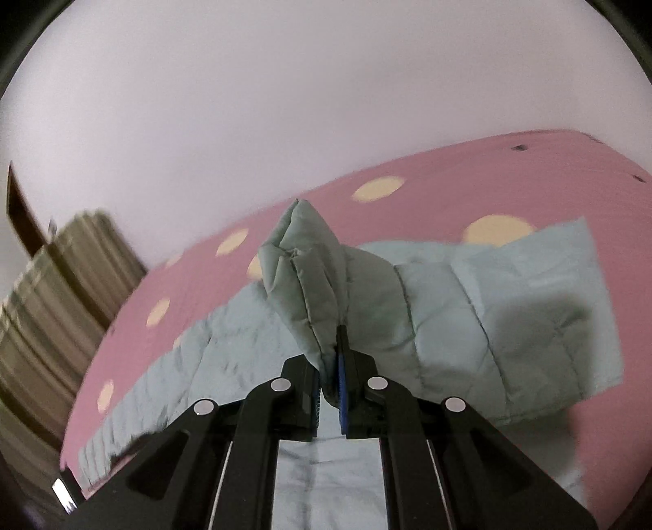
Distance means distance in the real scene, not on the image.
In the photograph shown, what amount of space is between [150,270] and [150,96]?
0.739 meters

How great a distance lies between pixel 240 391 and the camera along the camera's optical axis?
0.259 meters

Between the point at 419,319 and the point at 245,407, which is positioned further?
the point at 419,319

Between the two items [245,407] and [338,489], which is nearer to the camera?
[245,407]

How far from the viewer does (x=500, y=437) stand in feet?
0.157

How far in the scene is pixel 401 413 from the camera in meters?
0.064

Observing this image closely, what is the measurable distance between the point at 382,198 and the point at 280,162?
1.053 feet

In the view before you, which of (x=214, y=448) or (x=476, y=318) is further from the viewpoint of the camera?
(x=476, y=318)

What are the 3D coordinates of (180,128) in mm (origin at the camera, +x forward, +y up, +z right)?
(548, 430, -437)

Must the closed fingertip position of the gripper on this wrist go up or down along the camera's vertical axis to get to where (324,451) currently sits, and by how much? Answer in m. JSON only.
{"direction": "down", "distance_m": 0.119}

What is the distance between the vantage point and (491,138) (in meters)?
0.507

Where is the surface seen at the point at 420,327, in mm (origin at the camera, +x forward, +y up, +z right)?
(198, -45, 77)

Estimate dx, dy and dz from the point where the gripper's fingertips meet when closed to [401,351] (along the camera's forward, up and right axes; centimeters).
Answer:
(6.4, -2.6, 5.8)

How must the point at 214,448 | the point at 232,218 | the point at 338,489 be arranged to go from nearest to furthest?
the point at 214,448 → the point at 338,489 → the point at 232,218

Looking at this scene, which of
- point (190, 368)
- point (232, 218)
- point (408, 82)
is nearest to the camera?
point (190, 368)

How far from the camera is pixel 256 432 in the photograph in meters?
0.056

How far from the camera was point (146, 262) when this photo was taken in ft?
2.903

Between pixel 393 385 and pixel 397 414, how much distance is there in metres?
0.015

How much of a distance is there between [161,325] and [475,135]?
3.148 ft

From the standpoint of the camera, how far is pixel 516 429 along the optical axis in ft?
0.410

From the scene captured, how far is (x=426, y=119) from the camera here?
52.2 cm

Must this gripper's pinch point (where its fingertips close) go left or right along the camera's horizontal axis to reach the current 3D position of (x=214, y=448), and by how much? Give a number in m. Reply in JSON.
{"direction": "left", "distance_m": 0.034}

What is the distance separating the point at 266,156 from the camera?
0.616 metres

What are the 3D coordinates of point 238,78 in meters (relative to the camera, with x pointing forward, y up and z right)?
(0.473, 0.509, -0.235)

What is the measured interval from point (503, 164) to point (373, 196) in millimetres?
301

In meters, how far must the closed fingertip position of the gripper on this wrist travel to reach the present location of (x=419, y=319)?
0.107

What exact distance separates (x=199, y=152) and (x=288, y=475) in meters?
0.771
